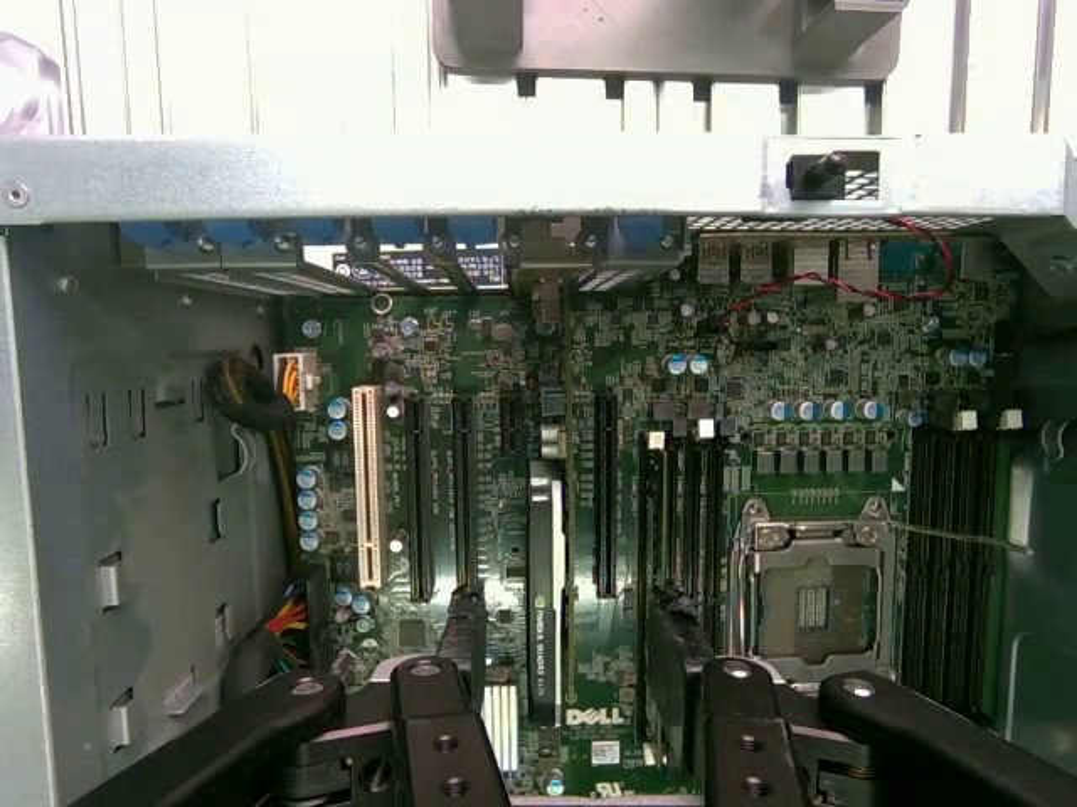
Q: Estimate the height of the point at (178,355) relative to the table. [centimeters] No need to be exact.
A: Its height is 8 centimetres.
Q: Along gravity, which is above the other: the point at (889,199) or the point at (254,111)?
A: The point at (889,199) is higher.
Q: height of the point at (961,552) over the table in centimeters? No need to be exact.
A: It's 0 centimetres up.
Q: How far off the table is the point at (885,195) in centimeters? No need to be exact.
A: Its height is 16 centimetres.
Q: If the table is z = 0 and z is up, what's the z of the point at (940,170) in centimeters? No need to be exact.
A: It's 16 centimetres up.
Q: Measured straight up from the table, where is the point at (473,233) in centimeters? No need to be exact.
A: It's 13 centimetres up.
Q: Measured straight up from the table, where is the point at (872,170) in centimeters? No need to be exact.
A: It's 16 centimetres up.
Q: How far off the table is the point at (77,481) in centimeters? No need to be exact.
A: It's 13 centimetres up.
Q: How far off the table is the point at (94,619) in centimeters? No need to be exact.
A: It's 13 centimetres up.
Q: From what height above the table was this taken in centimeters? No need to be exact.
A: The camera is at 29 centimetres.
